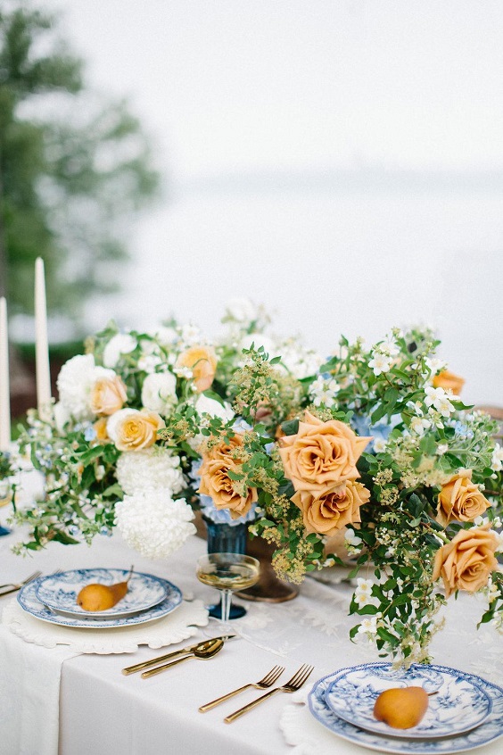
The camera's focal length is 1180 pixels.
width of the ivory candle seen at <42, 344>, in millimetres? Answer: 23mm
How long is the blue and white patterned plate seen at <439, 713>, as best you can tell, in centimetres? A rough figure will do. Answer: 22cm
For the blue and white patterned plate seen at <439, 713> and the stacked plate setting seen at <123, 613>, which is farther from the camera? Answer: the stacked plate setting
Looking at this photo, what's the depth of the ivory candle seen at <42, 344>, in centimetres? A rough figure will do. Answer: 216cm
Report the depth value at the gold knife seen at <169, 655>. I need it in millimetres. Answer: 1681mm
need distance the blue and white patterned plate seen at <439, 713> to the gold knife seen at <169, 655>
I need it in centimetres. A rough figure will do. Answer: 39cm
